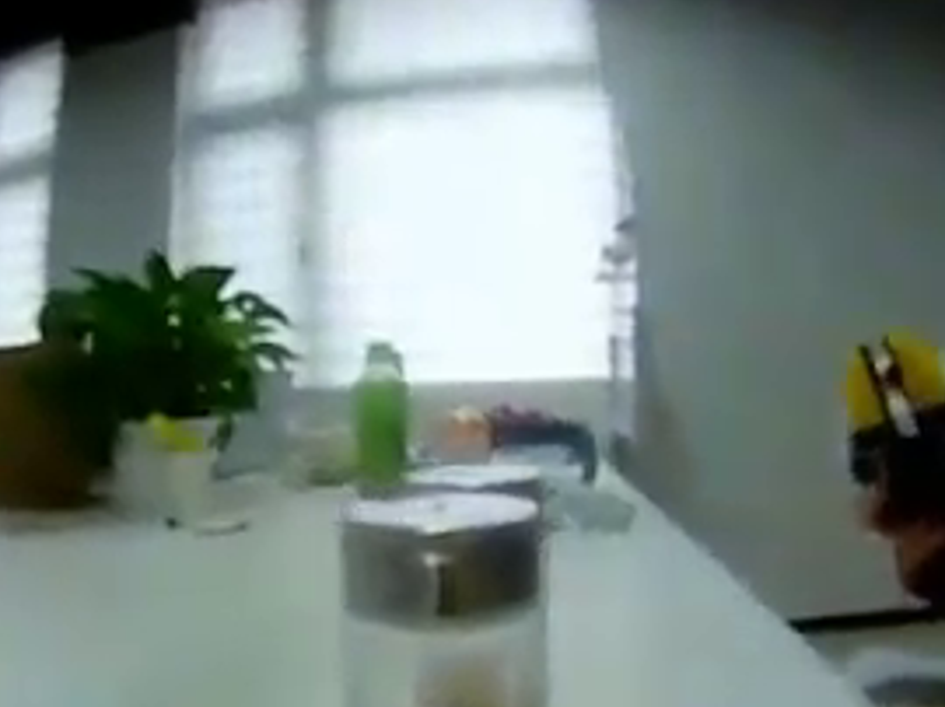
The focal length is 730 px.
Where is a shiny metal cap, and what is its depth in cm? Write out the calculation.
Position in the image: (425, 558)
Edges: (344, 558), (540, 558)
Size in the image = 540 − 344 = 196 px
True size ≈ 5.1 cm
Depth = focal length × true size ÷ size in the image = 730 × 5.1 ÷ 196 = 19.0 cm
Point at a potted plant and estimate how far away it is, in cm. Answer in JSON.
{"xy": [162, 341], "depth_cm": 97.7}
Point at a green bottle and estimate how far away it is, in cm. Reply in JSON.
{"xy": [379, 400], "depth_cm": 85.6}
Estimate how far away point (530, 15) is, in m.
2.449
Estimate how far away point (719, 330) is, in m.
2.348
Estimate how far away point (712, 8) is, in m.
2.279
